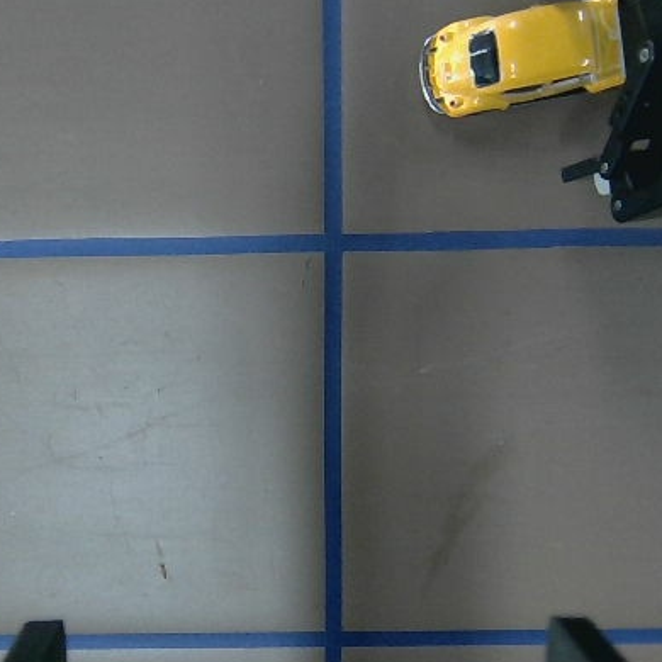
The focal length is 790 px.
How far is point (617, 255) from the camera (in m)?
0.45
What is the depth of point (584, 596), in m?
0.47
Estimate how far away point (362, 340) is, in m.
0.46
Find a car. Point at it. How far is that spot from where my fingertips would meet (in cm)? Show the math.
Where the fingertips would meet: at (311, 633), depth: about 16.0 cm
Car: at (542, 51), depth: about 39.2 cm
Ahead = object depth - fingertip depth = 39.2 - 16.0 = 23.2 cm
Right of the fingertips: about 13.3 cm
Down from the fingertips: about -20.6 cm
Total distance = sqrt(ahead^2 + right^2 + down^2) = sqrt(23.2^2 + 13.3^2 + (-20.6)^2) = 33.8 cm
